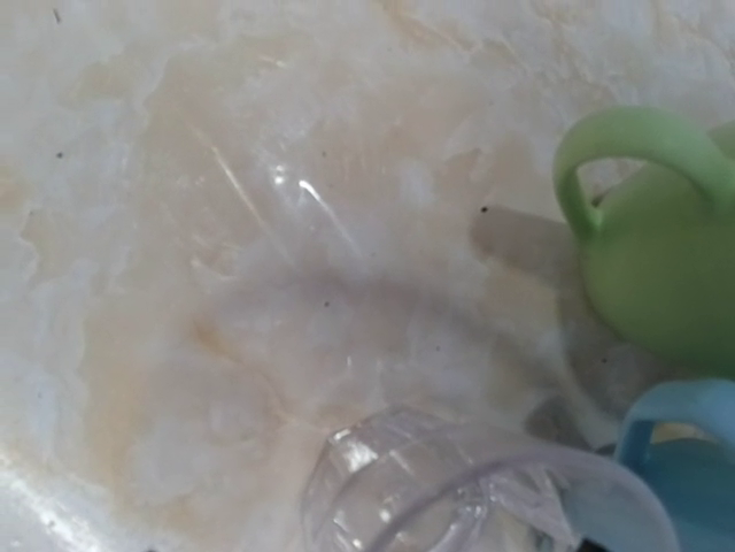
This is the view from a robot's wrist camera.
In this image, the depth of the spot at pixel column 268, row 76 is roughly 187 millimeters.
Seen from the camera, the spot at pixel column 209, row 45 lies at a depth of 183 millimeters.
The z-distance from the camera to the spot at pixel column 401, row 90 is 197 millimeters.
